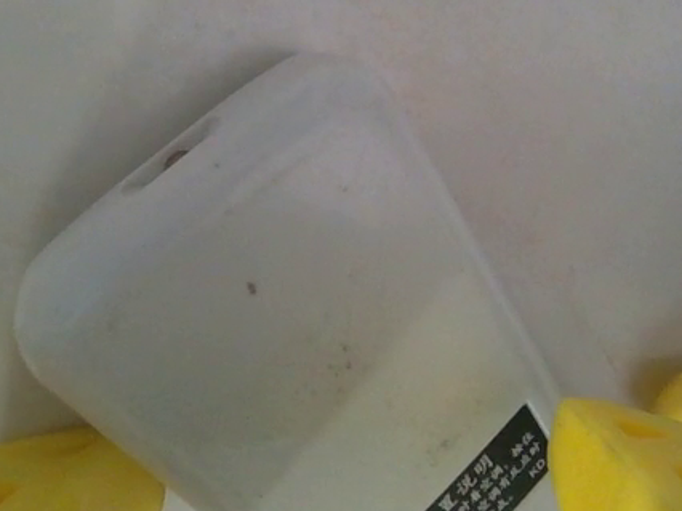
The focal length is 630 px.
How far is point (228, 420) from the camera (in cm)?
7.6
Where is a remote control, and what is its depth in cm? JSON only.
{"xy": [301, 361], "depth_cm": 7.9}
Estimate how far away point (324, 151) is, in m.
0.073
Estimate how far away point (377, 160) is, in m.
0.076
